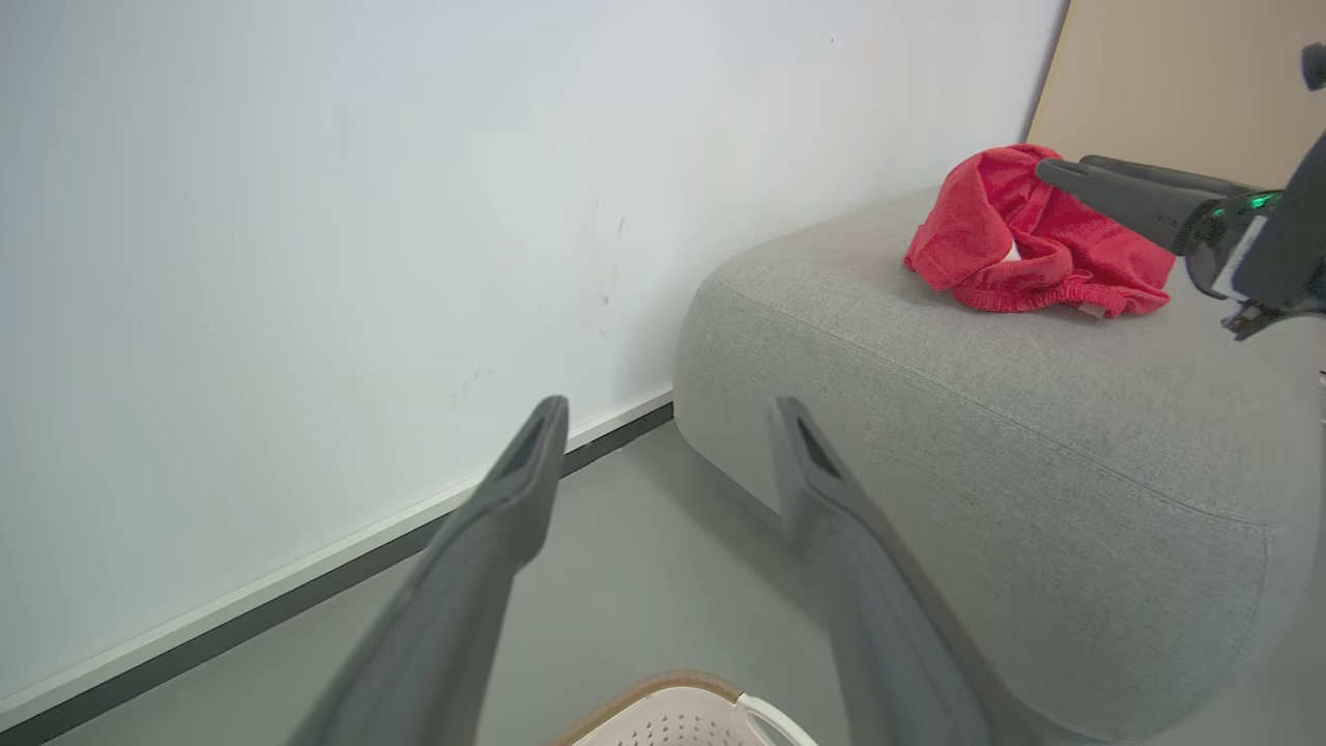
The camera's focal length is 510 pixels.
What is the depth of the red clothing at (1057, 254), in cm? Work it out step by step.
Actual span ≈ 20.6 cm
Edges: (940, 190), (1156, 309)
Apparent span = sqrt((1156 - 940)^2 + (309 - 190)^2) = 247 px
Distance from the camera = focal length * actual span / apparent span = 510 * 20.6 / 247 = 42.5 cm
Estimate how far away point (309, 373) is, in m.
0.467
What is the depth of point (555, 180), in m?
0.537
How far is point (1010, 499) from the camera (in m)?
0.363
